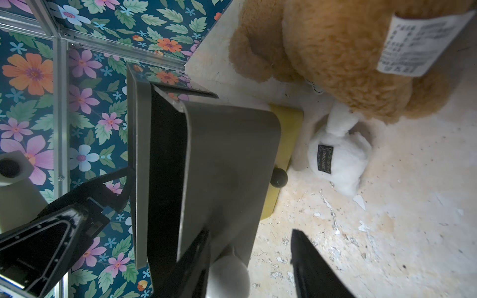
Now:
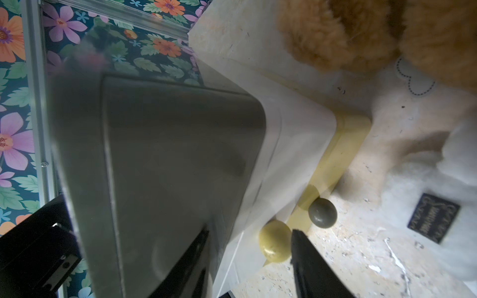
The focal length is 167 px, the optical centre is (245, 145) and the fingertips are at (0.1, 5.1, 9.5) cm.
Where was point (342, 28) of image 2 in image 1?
[261, 60]
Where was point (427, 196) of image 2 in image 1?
[320, 146]
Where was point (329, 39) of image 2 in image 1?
[253, 65]
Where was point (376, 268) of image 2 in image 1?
[318, 214]
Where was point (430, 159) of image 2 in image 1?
[324, 127]
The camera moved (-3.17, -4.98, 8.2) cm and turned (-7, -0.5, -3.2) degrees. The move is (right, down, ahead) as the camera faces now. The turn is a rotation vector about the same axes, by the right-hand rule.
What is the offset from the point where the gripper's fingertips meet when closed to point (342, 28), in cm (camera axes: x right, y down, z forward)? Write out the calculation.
Same point in image 1: (261, 60)
Lens distortion: small
Without the rotation = (261, 60) rotated by (7, 0.5, 3.2) degrees = (269, 34)
Parallax in x = 269 - 342 = -73 px
Pixels from centre = 269 - 245 = 24 px
Depth = (focal length × move right - pixels from centre × move ahead) / parallax = (167 × (-3.17) - 24 × 8.2) / (-73) = (-529.39 - 196.8) / (-73) = -726.19 / (-73) = 9.9 cm
Right of the camera ≈ 5.8 cm
Down from the camera ≈ -6.5 cm
Offset = (right, down, depth) - fingertips = (5.8, -6.5, 9.9) - (0.1, 5.1, 9.5) = (5.7, -11.6, 0.4) cm
If I closed now, would that point be between the fingertips? no
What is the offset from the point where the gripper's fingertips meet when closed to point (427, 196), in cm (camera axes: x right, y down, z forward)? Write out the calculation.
Same point in image 1: (320, 146)
Lens distortion: small
Without the rotation = (320, 146) rotated by (7, 0.5, 3.2) degrees = (323, 130)
Parallax in x = 323 - 427 = -104 px
Pixels from centre = 323 - 245 = 78 px
Depth = (focal length × move right - pixels from centre × move ahead) / parallax = (167 × (-3.17) - 78 × 8.2) / (-104) = (-529.39 - 639.6) / (-104) = -1168.99 / (-104) = 11.2 cm
Right of the camera = (x - centre x) × depth / focal length = (427 - 245) × 11.2 / 167 = 12.2 cm
Down from the camera = (y - centre y) × depth / focal length = (196 - 145) × 11.2 / 167 = 3.4 cm
Offset = (right, down, depth) - fingertips = (12.2, 3.4, 11.2) - (0.1, 5.1, 9.5) = (12.1, -1.7, 1.7) cm
If I closed now, would that point be between the fingertips? no
